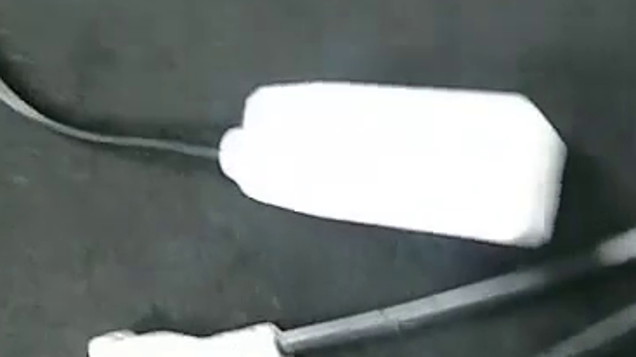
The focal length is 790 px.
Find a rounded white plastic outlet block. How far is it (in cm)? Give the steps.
Position in the image: (456, 163)
Edge pixels: (382, 224), (402, 87)
Apparent size = √((402 − 382)² + (224 − 87)²) = 138 px
True size ≈ 2.2 cm
Distance = focal length × true size / apparent size = 790 × 2.2 / 138 = 12.6 cm
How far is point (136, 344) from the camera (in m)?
0.163
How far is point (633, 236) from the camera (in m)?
0.136
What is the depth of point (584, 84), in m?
0.138
